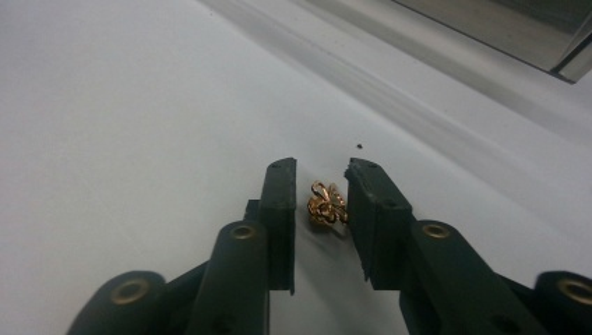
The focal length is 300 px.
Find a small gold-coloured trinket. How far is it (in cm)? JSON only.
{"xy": [327, 211], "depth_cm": 10.8}
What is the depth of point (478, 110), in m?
0.13
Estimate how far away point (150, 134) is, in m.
0.13
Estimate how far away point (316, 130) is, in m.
0.13
